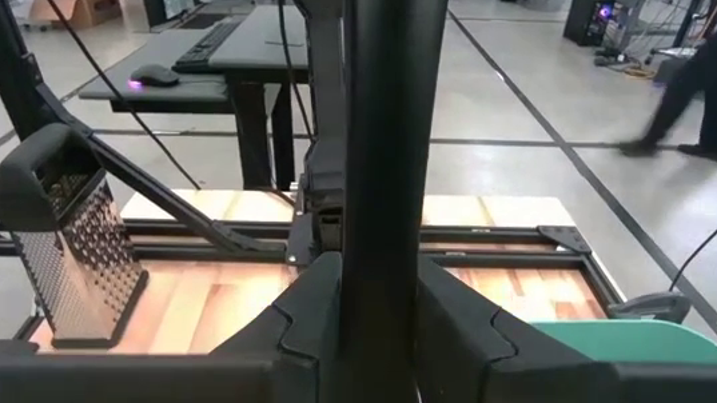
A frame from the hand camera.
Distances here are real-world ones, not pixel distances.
- range point 709,178 to point 568,143: 0.76 m
- point 431,159 camera distance: 2.64 m
- foreground pick, point 82,296 vs point 261,28: point 82,296
- point 709,178 depth from viewpoint: 2.53 m
- point 54,22 camera depth: 4.68 m
- point 568,143 depth from viewpoint: 2.85 m
- point 662,144 depth value: 2.86 m
